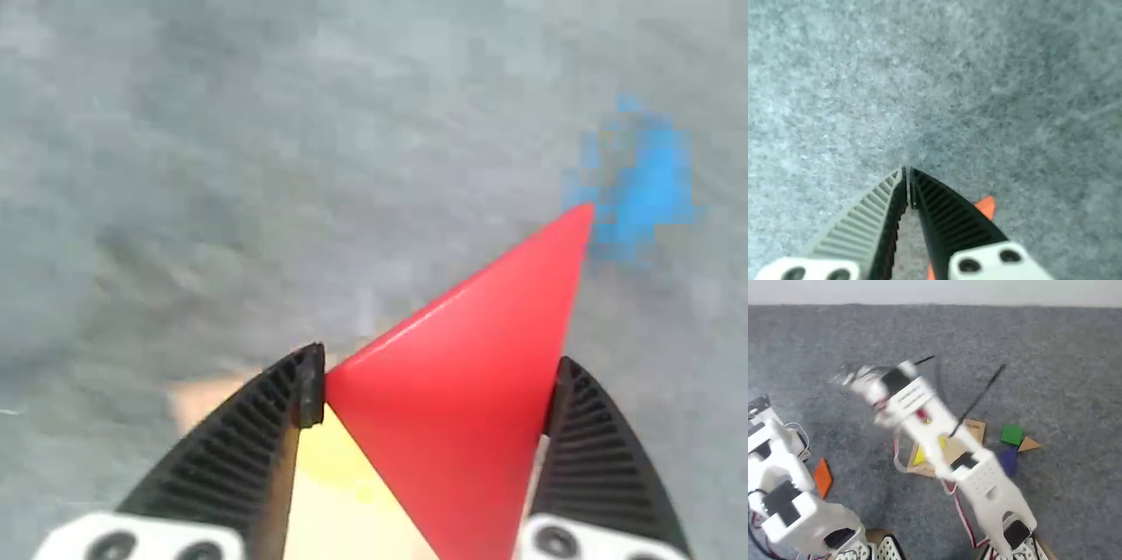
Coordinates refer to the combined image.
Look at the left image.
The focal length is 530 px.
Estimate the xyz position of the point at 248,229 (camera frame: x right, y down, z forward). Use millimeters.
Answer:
(-45, -17, 173)

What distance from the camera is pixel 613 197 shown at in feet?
0.585

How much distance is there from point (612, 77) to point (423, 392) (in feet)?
0.394

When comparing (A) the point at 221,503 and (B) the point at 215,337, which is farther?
(B) the point at 215,337

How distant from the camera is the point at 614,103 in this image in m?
0.169

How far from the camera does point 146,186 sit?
16.7cm

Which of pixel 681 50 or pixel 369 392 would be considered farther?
pixel 681 50

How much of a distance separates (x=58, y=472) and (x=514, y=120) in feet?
0.675

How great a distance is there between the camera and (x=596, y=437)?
0.096m

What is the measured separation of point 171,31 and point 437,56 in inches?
3.08

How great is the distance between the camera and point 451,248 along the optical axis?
0.590 ft

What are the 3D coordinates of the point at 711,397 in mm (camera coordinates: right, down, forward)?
(127, 46, 206)

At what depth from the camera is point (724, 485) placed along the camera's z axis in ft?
0.722

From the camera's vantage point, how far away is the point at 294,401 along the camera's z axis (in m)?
0.106

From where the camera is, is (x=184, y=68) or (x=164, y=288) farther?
(x=164, y=288)

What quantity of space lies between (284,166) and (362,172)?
25 mm

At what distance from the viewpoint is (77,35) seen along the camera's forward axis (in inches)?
6.01

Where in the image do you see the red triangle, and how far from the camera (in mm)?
[468, 433], 117 mm
